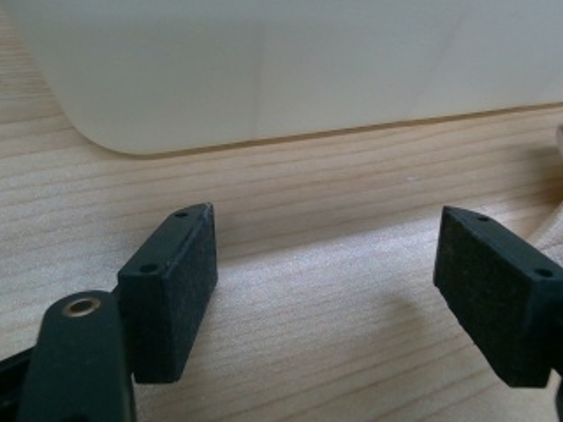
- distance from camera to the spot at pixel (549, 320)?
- roughly 0.064 meters
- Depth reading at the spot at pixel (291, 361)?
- roughly 0.099 meters
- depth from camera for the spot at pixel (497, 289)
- roughly 0.072 meters
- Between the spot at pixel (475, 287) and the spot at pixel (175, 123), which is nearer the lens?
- the spot at pixel (475, 287)
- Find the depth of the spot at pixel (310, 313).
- roughly 0.106 meters
